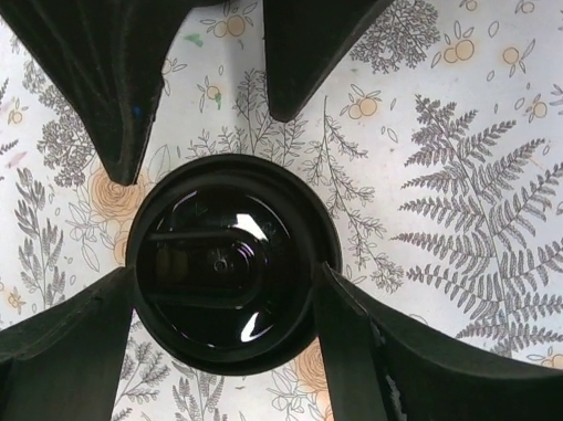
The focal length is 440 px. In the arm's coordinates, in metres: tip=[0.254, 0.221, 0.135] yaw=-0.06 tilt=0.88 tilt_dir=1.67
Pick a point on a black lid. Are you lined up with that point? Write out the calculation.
Black lid: pixel (230, 238)
Going straight down, the gripper lands at: (227, 274)
Offset right in the image ≈ 0.001 m
Offset up in the image ≈ 0.013 m
Image right, in the arm's axes = (cos(yaw), sin(yaw)) = (cos(-0.06), sin(-0.06)) = (0.998, -0.060)
Image up, in the arm's axes = (-sin(yaw), cos(yaw)) = (0.060, 0.998)
Move = offset right * image right + offset up * image up = 0.001 * (0.998, -0.060) + 0.013 * (0.060, 0.998) = (0.002, 0.013) m
New position = tip + move = (0.254, 0.221) + (0.002, 0.013) = (0.256, 0.234) m
Distance to move = sqrt(0.002^2 + 0.013^2) = 0.013 m
Lined up (within 0.02 m)? 0.013 < 0.02, so yes
